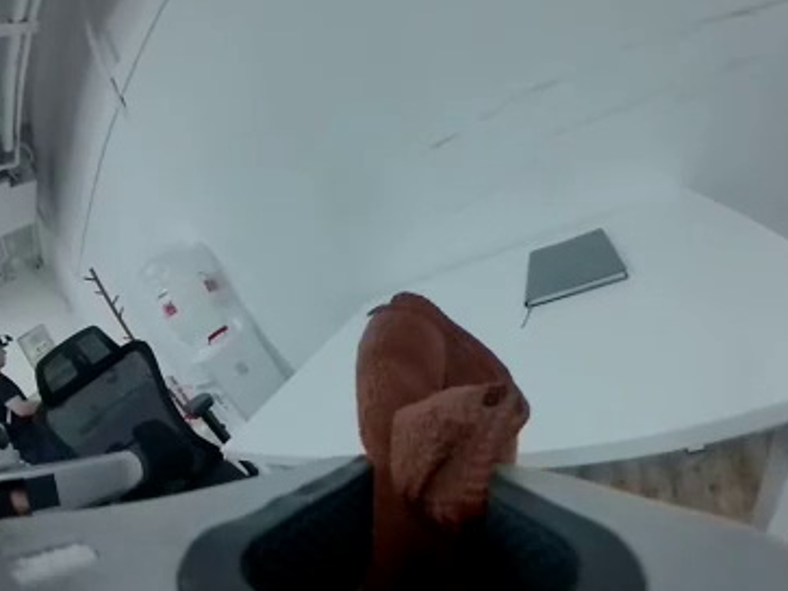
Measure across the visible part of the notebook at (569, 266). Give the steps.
Real span ~ 15.0 cm
Edges: (527, 279), (615, 253)
Span in the image = sqrt((615 - 527)**2 + (279 - 253)**2) = 92 px
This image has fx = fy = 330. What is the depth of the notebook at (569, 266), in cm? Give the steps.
Distance = focal length * real span / span in the image = 330 * 15.0 / 92 = 53.8 cm
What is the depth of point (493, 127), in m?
0.702
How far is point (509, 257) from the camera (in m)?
0.755
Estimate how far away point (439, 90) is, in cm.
71.2
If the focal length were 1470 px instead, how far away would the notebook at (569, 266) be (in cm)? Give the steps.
Distance = focal length * real span / span in the image = 1470 * 15.0 / 92 = 239.7 cm
